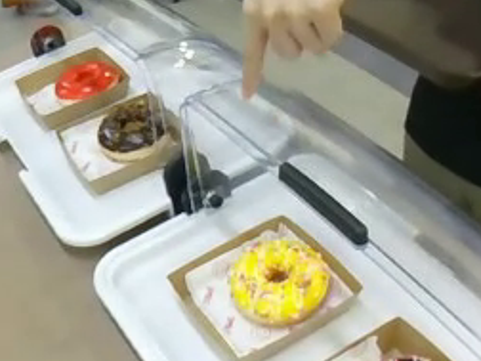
is a 4 cm opening between the fingers too small for the donut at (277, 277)? Yes
Considering only the image's vertical axis, to reach the box at (294, 333), which way does the donut need to move? Down
